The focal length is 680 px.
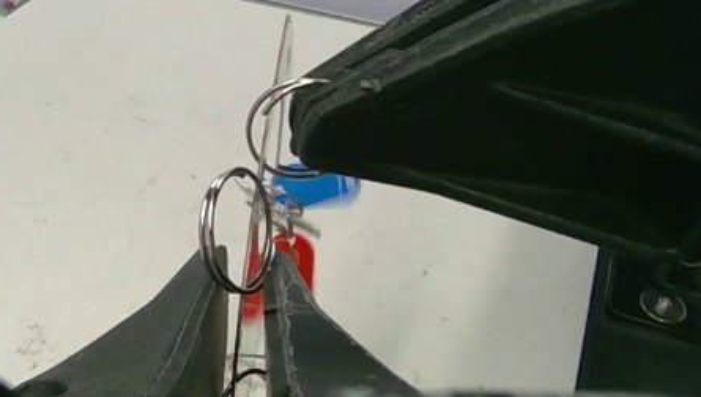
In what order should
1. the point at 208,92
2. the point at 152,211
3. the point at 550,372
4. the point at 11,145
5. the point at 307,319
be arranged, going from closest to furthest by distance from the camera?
the point at 307,319, the point at 550,372, the point at 152,211, the point at 11,145, the point at 208,92

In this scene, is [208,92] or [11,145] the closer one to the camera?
[11,145]

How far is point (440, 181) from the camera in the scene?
13.5 cm

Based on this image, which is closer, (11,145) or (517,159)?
(517,159)

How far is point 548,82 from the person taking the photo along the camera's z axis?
0.127 meters

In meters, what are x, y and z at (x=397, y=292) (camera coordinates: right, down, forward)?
(0.034, 0.070, 0.521)

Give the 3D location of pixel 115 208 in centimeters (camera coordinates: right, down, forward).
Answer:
(-20.2, 0.9, 56.6)

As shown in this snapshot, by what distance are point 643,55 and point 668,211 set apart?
35mm

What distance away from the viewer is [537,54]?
12.3 centimetres

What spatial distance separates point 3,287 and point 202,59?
0.347 meters

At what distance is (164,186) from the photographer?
0.590 m

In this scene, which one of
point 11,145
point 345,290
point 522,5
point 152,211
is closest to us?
point 522,5

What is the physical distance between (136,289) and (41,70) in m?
0.345

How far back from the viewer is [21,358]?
454 mm

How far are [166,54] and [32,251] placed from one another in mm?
305

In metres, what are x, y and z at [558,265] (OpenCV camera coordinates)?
(0.159, 0.052, 0.552)

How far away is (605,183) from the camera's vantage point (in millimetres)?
143

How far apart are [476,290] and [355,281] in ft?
0.298

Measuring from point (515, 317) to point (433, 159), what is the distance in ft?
1.327

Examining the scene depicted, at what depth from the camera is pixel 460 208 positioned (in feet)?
1.947

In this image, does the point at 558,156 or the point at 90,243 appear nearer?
the point at 558,156

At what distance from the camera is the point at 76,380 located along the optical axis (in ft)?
0.245

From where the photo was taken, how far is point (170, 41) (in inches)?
30.27
